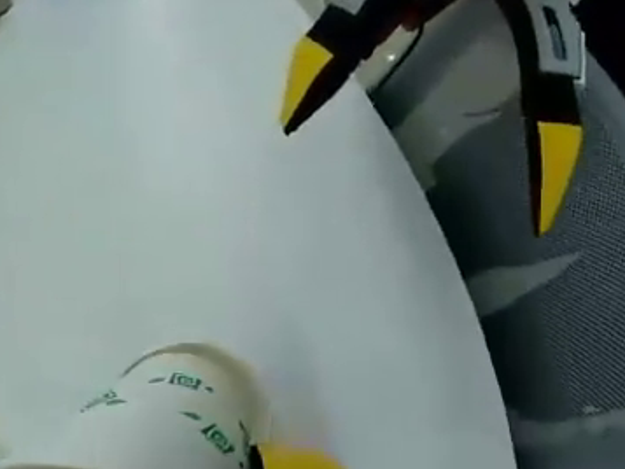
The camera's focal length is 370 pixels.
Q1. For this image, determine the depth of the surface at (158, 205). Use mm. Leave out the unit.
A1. 274

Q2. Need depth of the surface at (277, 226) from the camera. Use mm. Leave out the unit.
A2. 281

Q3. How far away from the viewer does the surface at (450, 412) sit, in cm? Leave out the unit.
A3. 24.7

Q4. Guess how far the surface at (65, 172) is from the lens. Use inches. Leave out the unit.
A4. 10.8

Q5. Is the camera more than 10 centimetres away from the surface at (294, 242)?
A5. yes

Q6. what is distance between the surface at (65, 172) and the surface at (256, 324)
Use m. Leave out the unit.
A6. 0.218

